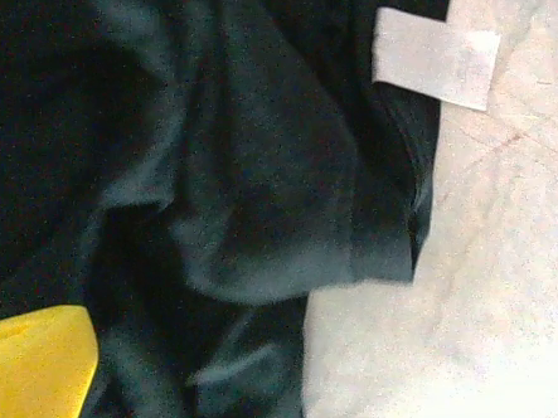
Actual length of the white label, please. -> Approximately 4.7 cm
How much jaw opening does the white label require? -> Approximately 2.9 cm
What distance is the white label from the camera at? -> Approximately 19.2 cm
